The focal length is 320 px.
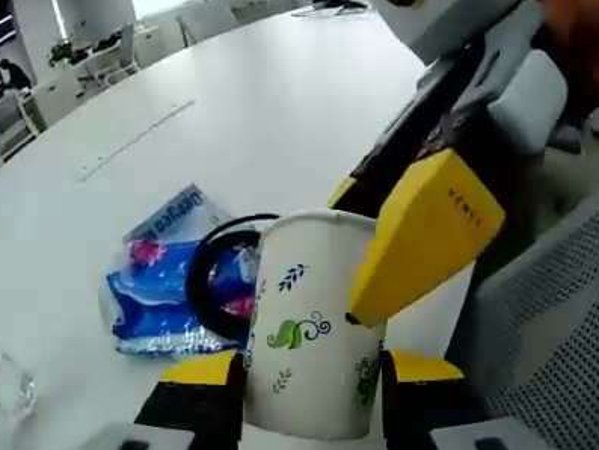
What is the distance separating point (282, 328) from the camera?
10.1 centimetres

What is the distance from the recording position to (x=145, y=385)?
206mm

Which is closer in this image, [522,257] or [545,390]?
[545,390]

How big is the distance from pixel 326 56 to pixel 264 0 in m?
1.923

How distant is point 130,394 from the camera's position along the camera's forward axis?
0.200 m

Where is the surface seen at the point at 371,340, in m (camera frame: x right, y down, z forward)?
(0.024, 0.039, 0.101)

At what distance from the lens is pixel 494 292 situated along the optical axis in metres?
0.200

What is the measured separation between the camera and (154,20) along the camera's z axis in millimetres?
3298

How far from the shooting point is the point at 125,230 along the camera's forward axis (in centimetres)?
34.0

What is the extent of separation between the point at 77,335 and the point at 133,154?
33.4cm

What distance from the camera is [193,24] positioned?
1.340m

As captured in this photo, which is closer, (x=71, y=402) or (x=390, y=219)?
(x=390, y=219)

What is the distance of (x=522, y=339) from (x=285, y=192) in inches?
10.51

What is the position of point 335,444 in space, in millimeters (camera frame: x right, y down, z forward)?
(21, 139, 165)

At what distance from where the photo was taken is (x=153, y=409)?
0.234 ft

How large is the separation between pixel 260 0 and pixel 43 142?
2.088 m

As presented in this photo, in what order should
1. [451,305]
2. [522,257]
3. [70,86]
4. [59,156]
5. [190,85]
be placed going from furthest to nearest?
[70,86] → [190,85] → [59,156] → [451,305] → [522,257]

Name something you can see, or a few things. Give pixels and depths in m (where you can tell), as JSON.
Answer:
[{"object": "white paper cup", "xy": [307, 345], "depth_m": 0.096}, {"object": "black coiled cable", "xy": [216, 280]}, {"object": "blue packet", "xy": [156, 292], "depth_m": 0.237}, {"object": "white table", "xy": [213, 112], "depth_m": 0.537}]
